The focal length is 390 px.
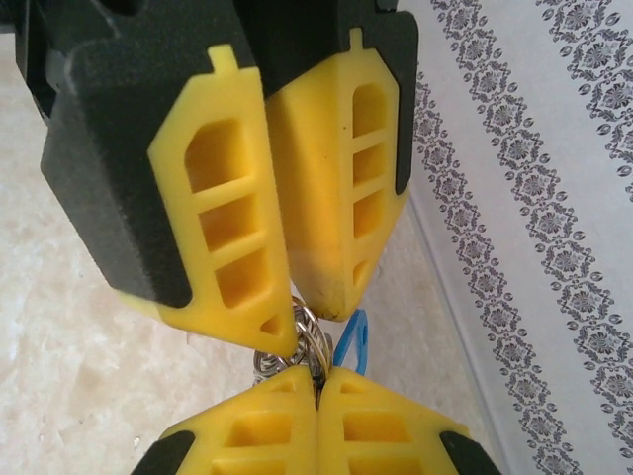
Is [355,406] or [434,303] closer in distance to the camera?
[355,406]

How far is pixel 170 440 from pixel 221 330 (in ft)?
0.063

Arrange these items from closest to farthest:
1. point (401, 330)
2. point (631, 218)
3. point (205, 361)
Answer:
point (205, 361) → point (631, 218) → point (401, 330)

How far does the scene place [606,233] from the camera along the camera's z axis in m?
0.517

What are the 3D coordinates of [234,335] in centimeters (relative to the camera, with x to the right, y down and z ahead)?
(-1.5, 1.8, 7.3)

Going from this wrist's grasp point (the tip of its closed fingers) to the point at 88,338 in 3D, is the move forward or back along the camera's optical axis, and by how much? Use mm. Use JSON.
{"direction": "forward", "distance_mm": 297}

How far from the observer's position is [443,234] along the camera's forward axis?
0.715 m

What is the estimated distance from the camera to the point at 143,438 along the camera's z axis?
0.388 meters

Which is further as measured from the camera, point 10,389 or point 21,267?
point 21,267

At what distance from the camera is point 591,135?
0.516 m

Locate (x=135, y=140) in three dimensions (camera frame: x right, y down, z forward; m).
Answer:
(-0.024, -0.013, 0.050)

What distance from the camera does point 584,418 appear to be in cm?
56.7

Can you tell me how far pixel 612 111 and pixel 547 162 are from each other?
3.81 inches

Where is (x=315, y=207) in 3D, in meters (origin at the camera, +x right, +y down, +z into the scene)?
(0.000, -0.008, 0.089)

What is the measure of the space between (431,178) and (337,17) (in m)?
0.692

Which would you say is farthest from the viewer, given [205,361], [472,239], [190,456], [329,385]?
[472,239]

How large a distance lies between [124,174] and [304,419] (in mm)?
49

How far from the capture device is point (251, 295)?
75 mm

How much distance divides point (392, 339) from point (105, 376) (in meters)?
0.393

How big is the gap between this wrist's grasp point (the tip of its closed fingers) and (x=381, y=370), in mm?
510

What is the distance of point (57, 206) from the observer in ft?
1.360

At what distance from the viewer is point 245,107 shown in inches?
2.38

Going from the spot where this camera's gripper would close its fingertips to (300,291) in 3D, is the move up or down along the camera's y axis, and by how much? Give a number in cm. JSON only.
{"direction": "up", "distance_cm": 2.2}

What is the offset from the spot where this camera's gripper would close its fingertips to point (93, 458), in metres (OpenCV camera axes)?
(-0.210, 0.168, 0.268)

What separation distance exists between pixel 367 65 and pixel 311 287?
0.179ft

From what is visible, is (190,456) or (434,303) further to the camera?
(434,303)

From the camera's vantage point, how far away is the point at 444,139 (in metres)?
0.690
